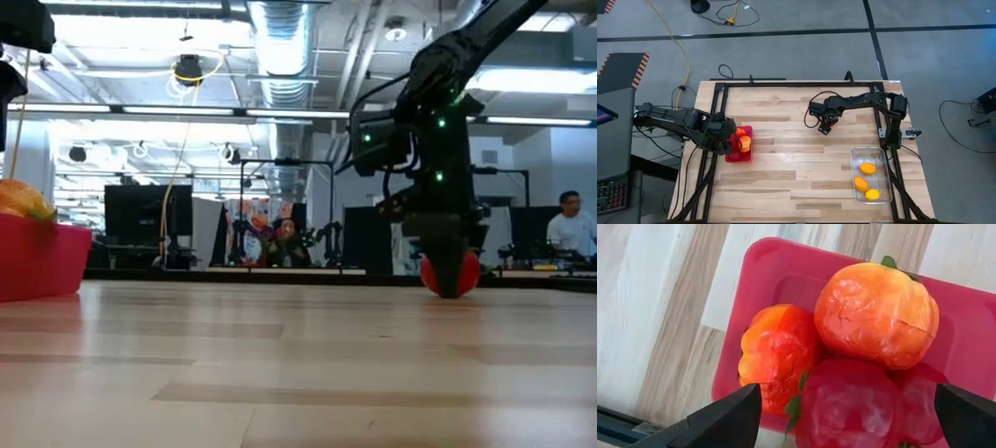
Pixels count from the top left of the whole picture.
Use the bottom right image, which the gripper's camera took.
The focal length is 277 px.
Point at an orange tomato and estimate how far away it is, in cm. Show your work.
Position in the image: (877, 315)
Edges: (830, 280), (926, 352)
Span in the image = sqrt((926 - 830)**2 + (352 - 280)**2) = 120 px
Physical span ~ 7.2 cm
Distance = focal length * physical span / span in the image = 277 * 7.2 / 120 = 16.6 cm
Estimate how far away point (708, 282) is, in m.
0.255
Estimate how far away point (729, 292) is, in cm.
25.5
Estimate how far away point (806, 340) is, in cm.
18.1
